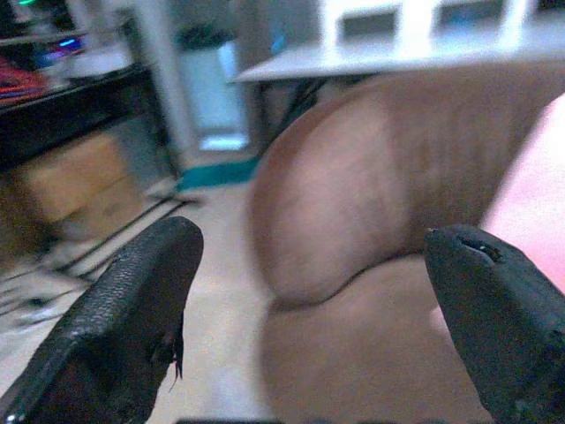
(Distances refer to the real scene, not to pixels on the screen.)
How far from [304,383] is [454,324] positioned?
488mm

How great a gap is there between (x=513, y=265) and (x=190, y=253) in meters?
0.072

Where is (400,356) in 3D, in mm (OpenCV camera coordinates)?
(169, 210, 522)

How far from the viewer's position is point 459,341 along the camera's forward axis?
0.087m

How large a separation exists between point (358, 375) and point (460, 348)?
474mm

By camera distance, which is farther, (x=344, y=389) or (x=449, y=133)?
(x=449, y=133)

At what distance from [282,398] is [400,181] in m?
0.420

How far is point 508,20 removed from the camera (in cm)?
119.0

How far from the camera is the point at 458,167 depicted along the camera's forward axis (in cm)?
65.1

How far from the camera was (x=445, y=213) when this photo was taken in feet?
2.213

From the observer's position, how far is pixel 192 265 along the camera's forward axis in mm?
92

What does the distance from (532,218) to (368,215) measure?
28.4 cm

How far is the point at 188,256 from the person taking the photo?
0.290 ft

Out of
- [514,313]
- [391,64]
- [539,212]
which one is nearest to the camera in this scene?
[514,313]

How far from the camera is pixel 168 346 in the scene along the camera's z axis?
73 mm

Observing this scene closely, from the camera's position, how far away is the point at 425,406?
18.01 inches

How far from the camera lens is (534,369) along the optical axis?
63 mm

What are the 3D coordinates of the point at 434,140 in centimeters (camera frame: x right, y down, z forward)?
(27.6, -13.2, 65.7)

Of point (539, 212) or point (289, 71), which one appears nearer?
point (539, 212)

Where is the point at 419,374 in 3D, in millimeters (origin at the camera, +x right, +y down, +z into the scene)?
(187, 224, 495)

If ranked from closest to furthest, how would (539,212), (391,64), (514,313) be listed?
(514,313) < (539,212) < (391,64)

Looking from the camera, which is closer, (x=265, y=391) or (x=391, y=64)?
(x=265, y=391)

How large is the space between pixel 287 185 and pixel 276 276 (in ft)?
0.500
